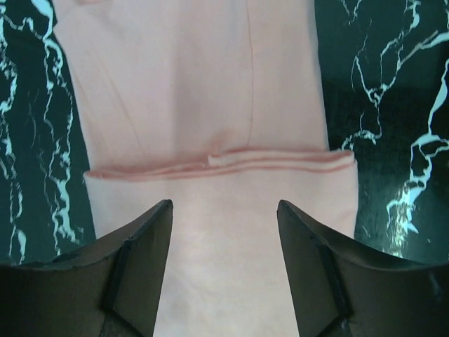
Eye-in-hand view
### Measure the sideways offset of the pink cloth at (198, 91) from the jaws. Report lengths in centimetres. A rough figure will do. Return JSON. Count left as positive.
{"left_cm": 2}

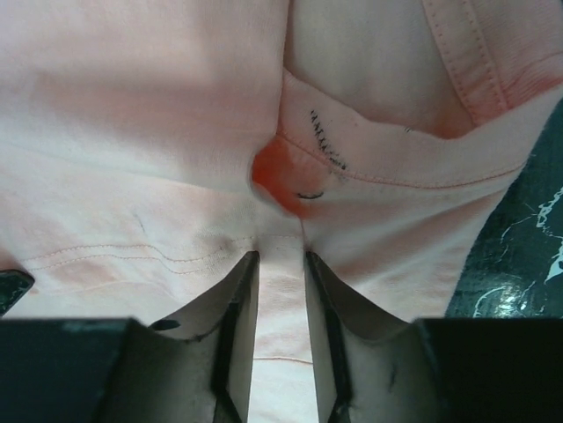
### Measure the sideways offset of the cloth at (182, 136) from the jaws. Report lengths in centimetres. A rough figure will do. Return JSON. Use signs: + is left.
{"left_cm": 3}

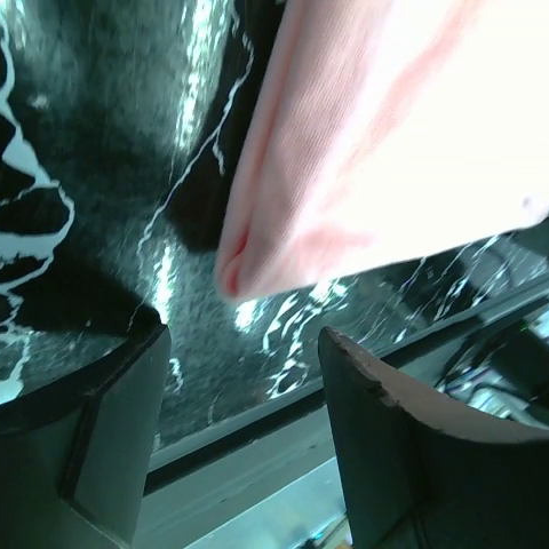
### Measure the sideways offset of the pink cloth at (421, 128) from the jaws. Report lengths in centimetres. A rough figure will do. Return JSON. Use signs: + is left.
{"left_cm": -6}

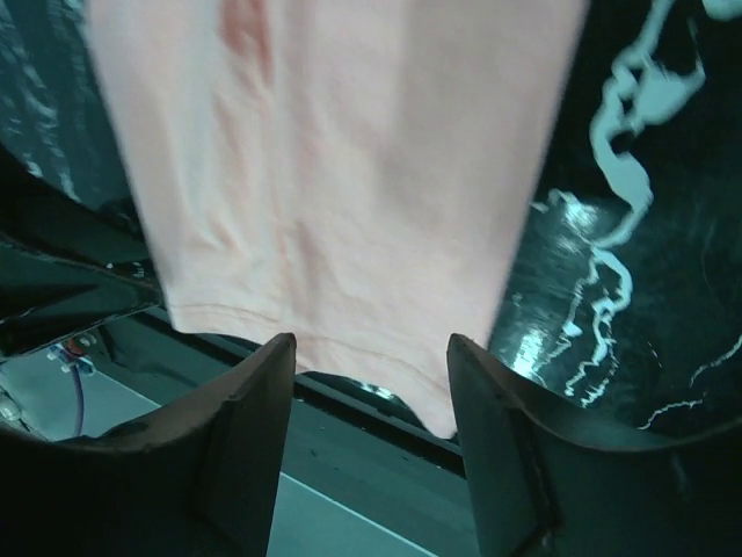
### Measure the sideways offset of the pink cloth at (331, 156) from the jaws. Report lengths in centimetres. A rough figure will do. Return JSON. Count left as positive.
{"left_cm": 2}

